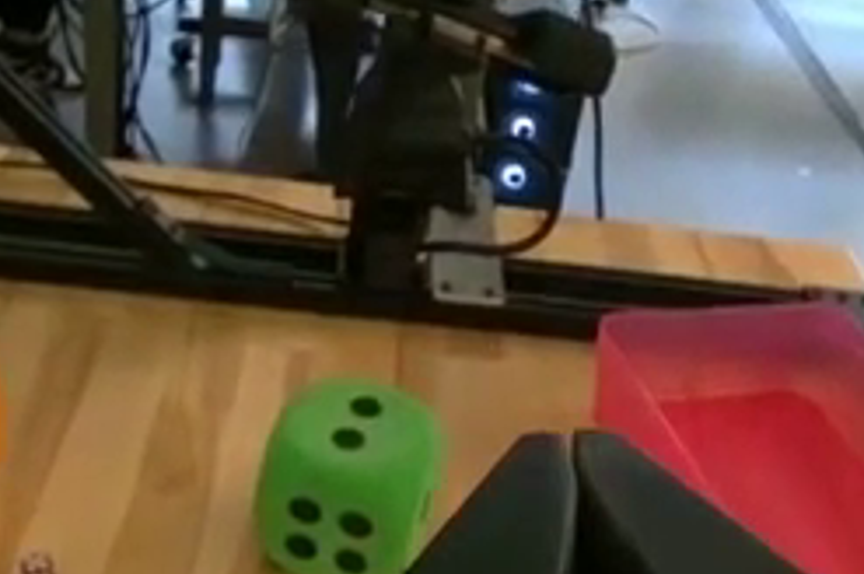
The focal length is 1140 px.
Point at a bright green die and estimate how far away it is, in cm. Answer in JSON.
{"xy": [355, 453], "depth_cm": 55.2}
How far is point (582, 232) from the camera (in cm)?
94.4
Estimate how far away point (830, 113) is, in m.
3.640
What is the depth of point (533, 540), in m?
0.080
